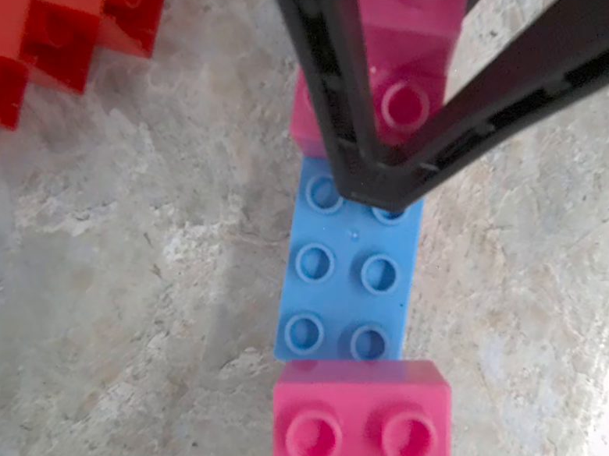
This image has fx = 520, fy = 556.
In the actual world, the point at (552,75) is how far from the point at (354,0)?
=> Around 0.030 m.
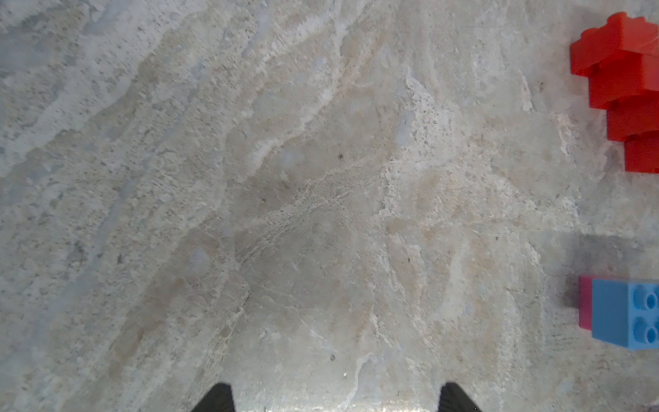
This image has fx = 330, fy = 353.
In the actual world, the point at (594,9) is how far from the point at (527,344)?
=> Around 0.215 m.
